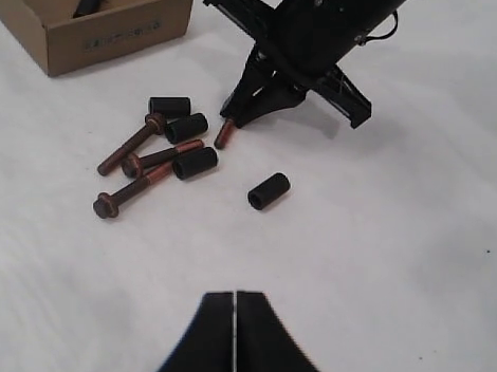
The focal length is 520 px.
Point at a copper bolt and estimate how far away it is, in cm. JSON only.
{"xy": [154, 122], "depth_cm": 41.7}
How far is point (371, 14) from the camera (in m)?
0.34
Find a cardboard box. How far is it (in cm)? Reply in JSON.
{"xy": [43, 30], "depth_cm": 39.5}
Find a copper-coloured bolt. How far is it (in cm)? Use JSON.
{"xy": [229, 127], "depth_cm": 43.5}
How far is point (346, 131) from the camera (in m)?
0.48
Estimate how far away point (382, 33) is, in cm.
58.2
